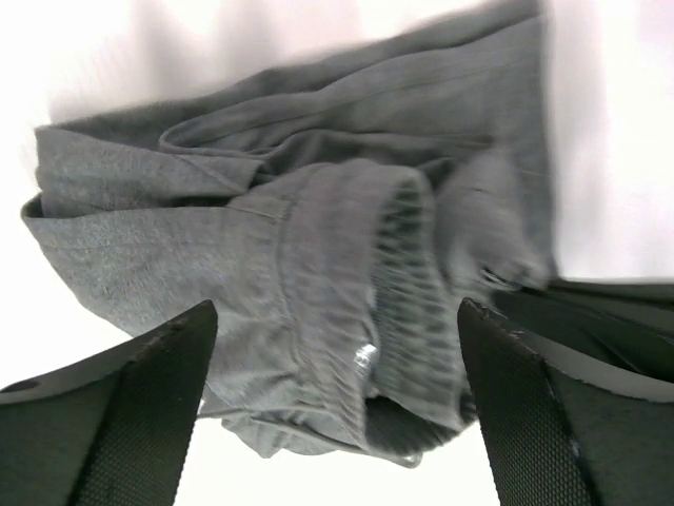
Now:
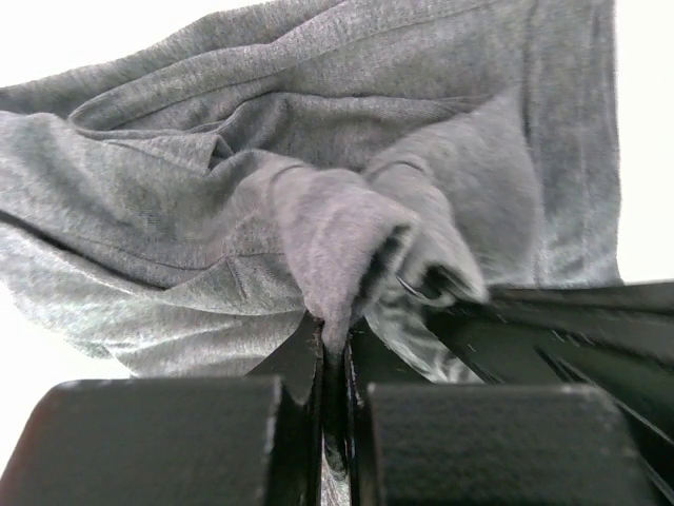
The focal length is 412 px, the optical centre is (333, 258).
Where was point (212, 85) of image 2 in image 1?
[268, 120]
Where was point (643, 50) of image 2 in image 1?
[567, 108]
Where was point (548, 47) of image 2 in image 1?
[506, 103]
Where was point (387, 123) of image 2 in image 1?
[396, 154]
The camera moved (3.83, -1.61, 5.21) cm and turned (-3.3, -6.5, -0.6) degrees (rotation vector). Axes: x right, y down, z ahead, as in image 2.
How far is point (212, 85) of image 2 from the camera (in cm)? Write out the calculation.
In image 1: (268, 120)
Lens distortion: small
Corrected for the turn = (268, 120) rotated by (3.3, 6.5, 0.6) degrees = (316, 94)
Disparity in x = 316 - 212 = 104 px
Pixels from centre = 316 - 333 = -17 px
Depth = (focal length * move right - pixels from centre * move ahead) / disparity = (412 * 3.83 - (-17) * 5.21) / 104 = (1577.96 - (-88.57)) / 104 = 1666.53 / 104 = 16.0 cm
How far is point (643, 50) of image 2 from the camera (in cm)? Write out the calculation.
In image 1: (567, 108)
Lens distortion: too large to triangulate
Depth ~ 15.1 cm
